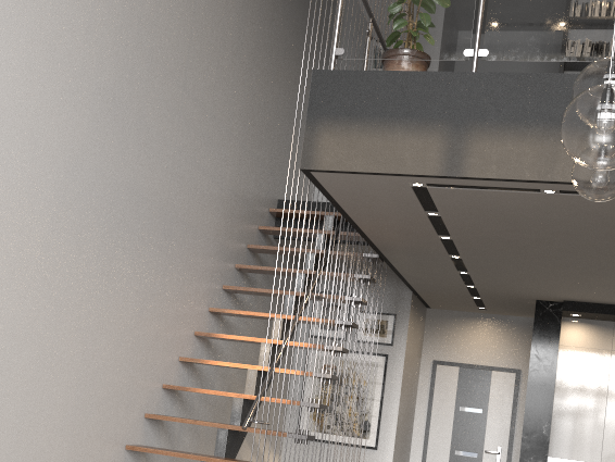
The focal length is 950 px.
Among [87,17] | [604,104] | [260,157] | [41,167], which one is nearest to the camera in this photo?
[604,104]

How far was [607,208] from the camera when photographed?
5.63 metres

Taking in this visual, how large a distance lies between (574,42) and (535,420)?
187 inches

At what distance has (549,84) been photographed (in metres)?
5.33

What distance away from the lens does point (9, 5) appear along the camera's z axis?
15.5ft

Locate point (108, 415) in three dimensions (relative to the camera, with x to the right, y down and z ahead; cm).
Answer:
(-128, 118, 597)

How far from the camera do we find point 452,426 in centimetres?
1068

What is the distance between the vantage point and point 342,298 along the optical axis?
7262mm

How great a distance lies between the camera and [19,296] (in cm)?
491

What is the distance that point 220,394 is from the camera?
21.8 feet

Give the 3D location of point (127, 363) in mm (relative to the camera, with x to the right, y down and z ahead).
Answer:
(-1192, 877, 6205)

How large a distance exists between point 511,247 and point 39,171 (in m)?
3.57

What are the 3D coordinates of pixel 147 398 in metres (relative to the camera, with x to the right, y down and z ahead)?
(-1.12, 1.17, 6.54)

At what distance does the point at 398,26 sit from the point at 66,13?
1.89m

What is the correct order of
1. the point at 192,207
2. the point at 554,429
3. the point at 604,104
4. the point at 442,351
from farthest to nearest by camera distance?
the point at 442,351 → the point at 554,429 → the point at 192,207 → the point at 604,104

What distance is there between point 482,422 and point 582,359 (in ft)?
5.26

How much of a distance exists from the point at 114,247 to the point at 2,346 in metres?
1.30

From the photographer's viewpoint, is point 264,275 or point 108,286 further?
point 264,275

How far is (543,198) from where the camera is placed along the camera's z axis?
5.58 m

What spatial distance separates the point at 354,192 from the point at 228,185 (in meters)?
2.08

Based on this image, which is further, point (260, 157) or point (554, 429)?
point (554, 429)

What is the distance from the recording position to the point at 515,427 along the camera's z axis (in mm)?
10538

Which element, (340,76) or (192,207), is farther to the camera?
(192,207)
